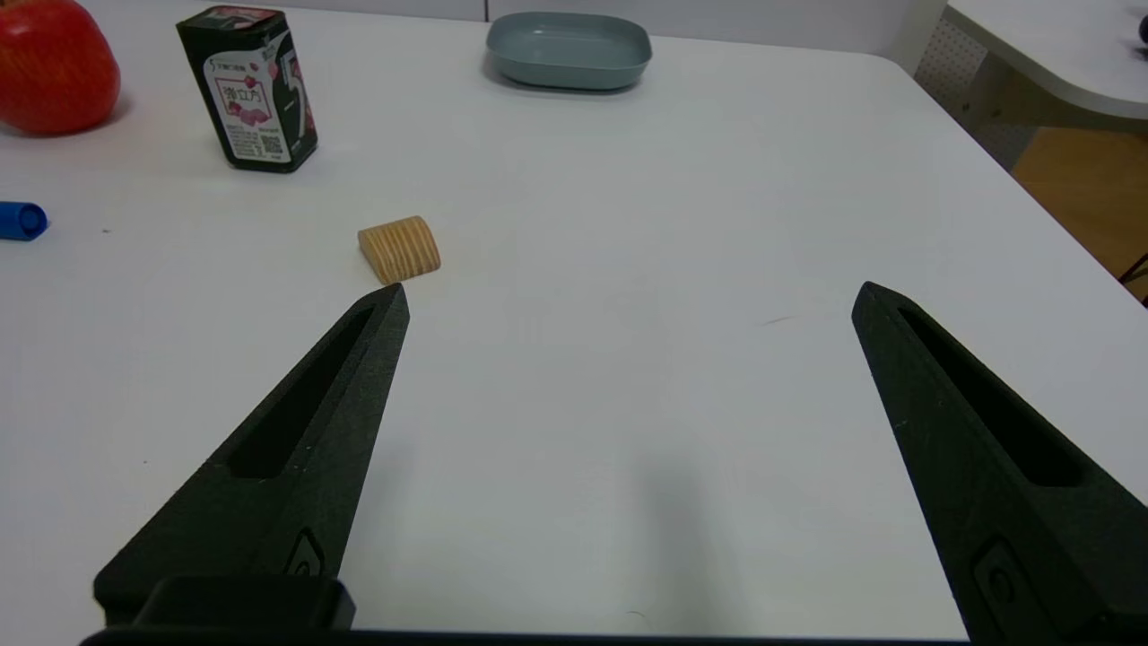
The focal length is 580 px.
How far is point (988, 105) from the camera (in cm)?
72.2
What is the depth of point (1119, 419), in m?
0.248
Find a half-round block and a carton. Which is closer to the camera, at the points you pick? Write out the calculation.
Half-round block: pixel (399, 249), depth ≈ 27.8 cm
Carton: pixel (252, 86), depth ≈ 30.9 cm
Compare the depths: 27.8 < 30.9
Closer: half-round block
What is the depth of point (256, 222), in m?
0.309
